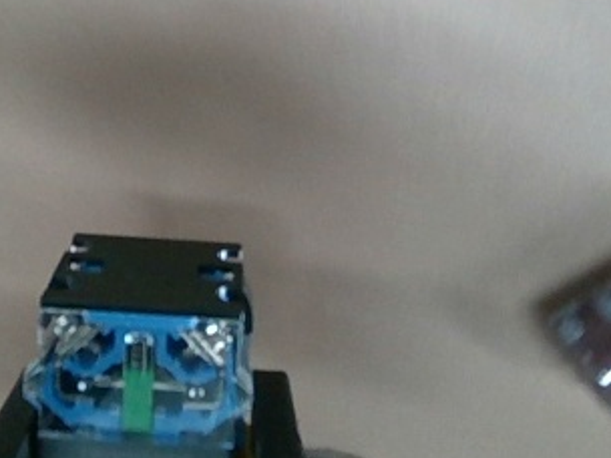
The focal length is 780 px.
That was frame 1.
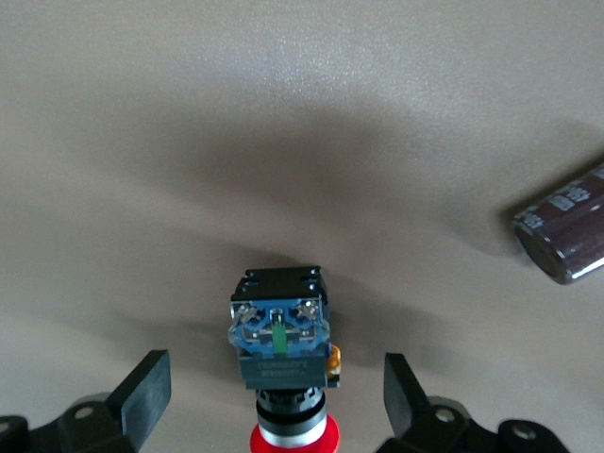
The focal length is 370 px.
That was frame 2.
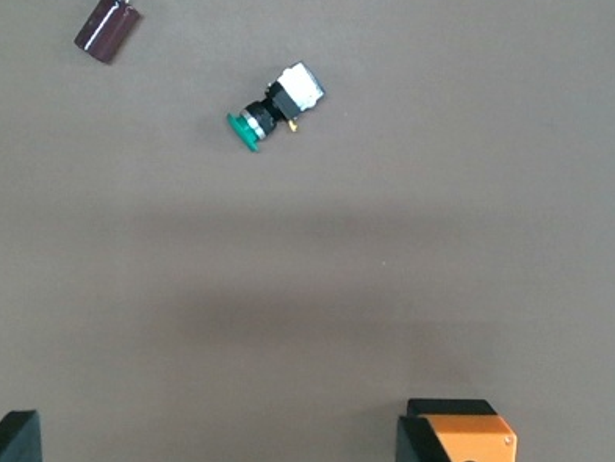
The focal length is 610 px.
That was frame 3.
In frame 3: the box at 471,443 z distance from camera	52.1 cm
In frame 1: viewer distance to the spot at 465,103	20.3 cm
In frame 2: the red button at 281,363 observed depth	13.3 cm
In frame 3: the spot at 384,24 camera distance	50.6 cm
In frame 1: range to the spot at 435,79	20.0 cm
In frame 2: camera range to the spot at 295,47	12.7 cm
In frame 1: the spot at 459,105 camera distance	20.3 cm
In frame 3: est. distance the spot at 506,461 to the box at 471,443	3.4 cm
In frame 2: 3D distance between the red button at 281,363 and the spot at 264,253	4.4 cm
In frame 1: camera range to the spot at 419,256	21.4 cm
